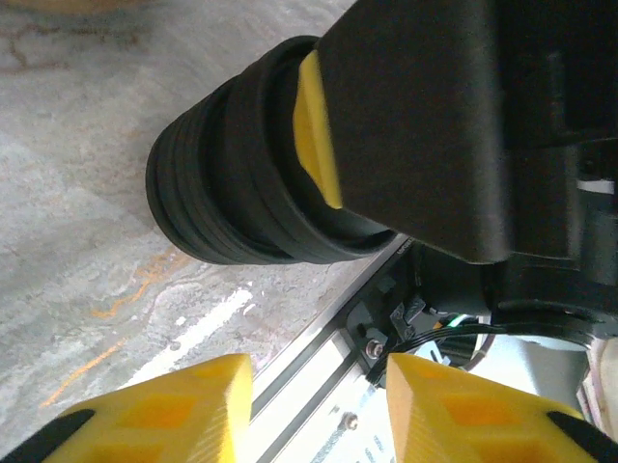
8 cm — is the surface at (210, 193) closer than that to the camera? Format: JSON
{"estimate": false}
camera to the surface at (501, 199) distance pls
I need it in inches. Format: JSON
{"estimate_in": 2.7}
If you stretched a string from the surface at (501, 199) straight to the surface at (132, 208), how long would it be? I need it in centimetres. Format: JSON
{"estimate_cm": 17.3}
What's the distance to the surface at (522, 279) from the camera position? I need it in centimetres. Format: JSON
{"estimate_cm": 21.2}
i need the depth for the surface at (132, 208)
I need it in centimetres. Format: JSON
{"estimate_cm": 18.8}
